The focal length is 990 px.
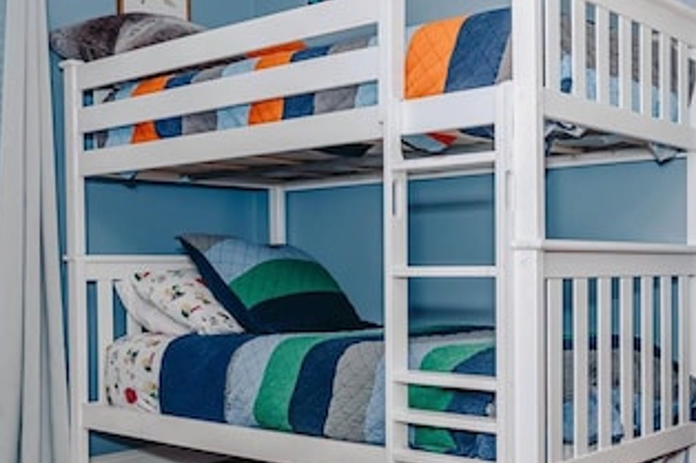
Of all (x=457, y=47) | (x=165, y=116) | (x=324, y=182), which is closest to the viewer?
(x=457, y=47)

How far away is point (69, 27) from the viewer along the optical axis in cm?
345

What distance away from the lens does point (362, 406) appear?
2.60 metres

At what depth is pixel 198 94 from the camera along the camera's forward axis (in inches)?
117

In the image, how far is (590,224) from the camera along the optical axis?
3.18 m

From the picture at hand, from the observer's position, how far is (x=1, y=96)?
341cm

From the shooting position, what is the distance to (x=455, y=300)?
3.52 m

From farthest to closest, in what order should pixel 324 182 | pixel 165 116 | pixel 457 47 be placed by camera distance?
pixel 324 182 → pixel 165 116 → pixel 457 47

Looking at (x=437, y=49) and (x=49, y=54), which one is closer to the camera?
(x=437, y=49)

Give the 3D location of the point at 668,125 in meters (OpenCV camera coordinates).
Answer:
(0.89, -0.29, 2.74)

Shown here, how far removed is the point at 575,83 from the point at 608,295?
0.55 metres

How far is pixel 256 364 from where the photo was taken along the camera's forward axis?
2.86 meters

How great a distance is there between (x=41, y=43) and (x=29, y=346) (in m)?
1.01

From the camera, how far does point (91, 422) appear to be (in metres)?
3.36

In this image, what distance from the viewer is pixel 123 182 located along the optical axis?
3.76m

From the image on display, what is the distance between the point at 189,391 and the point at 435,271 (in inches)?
40.6

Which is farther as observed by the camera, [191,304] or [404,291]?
[191,304]

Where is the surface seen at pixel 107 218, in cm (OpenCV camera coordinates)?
(-89, -5, 371)

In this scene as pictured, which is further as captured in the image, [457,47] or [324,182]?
[324,182]

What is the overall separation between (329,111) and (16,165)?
1.23 metres

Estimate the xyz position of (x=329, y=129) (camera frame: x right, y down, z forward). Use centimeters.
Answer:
(-5, -26, 261)

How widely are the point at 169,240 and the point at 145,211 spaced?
15 centimetres

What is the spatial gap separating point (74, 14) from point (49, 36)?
185mm
